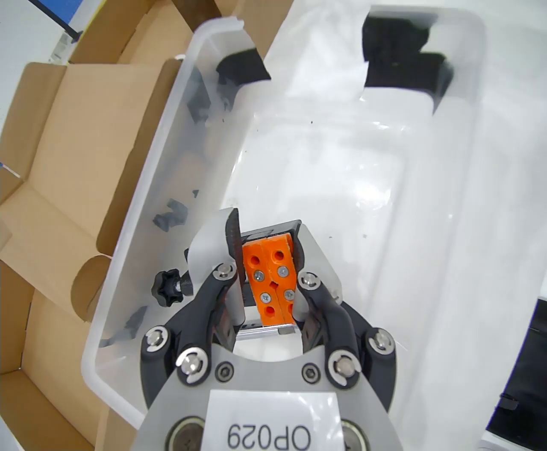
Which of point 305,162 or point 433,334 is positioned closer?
point 433,334

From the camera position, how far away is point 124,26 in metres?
0.340

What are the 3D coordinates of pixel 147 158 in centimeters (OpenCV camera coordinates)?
(-8.9, -5.4, 15.3)

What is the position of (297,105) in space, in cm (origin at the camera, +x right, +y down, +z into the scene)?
(3.8, -14.0, 22.8)

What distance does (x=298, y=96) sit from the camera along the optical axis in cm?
22.9

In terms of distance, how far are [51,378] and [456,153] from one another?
0.599 meters

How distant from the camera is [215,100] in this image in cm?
19.1

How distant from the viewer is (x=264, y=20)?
0.221 metres

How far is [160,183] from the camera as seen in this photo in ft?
0.530

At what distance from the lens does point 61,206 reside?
256 millimetres

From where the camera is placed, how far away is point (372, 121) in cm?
20.1

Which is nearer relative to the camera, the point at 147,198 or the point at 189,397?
the point at 189,397

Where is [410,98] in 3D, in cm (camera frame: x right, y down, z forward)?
(14.6, -13.1, 19.4)

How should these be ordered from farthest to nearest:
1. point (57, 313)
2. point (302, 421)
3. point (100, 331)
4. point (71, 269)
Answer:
point (57, 313), point (71, 269), point (100, 331), point (302, 421)

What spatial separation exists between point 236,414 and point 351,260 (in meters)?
0.163

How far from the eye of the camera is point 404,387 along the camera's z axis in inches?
6.31

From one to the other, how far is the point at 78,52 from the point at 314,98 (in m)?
0.399

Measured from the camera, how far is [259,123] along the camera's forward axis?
238 millimetres

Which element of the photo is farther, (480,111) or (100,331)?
(480,111)

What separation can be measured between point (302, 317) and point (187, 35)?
17.00 inches

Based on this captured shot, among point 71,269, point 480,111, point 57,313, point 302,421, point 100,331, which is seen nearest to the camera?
point 302,421

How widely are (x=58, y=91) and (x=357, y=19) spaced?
44.6 cm

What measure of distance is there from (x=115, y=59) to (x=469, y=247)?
1.918 ft
